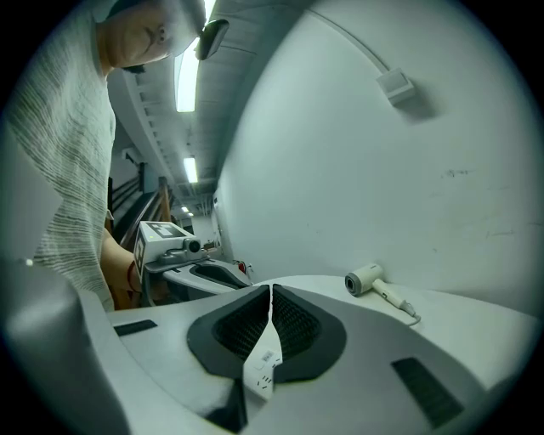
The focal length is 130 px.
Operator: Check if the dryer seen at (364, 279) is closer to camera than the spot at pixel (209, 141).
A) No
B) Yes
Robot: B
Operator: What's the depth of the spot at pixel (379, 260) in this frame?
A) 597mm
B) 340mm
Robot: B
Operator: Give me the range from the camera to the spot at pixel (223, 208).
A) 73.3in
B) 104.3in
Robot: B
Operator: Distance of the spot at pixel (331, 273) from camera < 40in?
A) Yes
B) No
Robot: A
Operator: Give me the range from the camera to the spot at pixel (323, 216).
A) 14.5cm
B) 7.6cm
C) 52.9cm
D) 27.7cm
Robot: C
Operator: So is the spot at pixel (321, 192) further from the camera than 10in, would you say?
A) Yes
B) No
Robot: A
